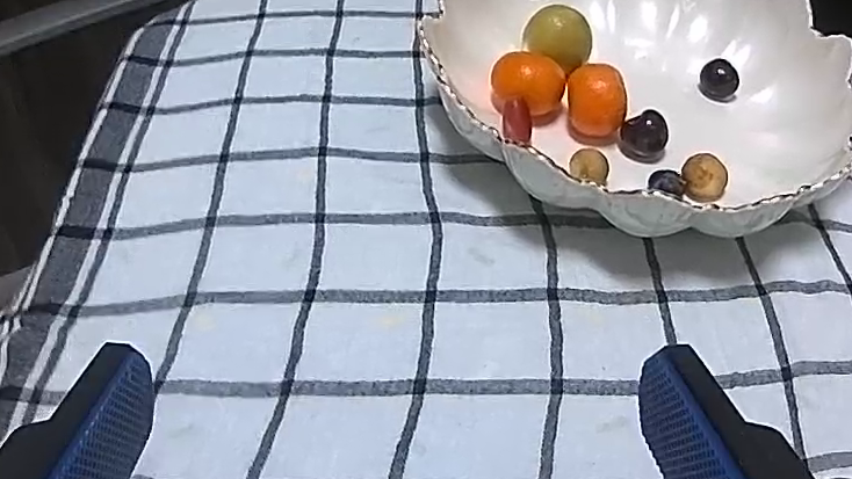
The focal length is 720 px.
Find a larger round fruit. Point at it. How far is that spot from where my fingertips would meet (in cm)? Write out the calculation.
Where the fingertips would meet: pixel (395, 351), depth ~ 13.1 cm
Larger round fruit: pixel (535, 78), depth ~ 42.4 cm
Forward = object depth - fingertip depth = 42.4 - 13.1 = 29.3 cm
Right of the fingertips ~ 8.4 cm
Down from the fingertips ~ -8.7 cm
Distance = sqrt(forward**2 + right**2 + down**2) = sqrt(29.3**2 + 8.4**2 + (-8.7)**2) = 31.7 cm
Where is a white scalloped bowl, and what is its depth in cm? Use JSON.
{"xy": [665, 14], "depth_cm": 50.2}
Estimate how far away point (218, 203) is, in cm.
39.9
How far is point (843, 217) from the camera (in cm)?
38.1
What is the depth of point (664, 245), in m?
0.378
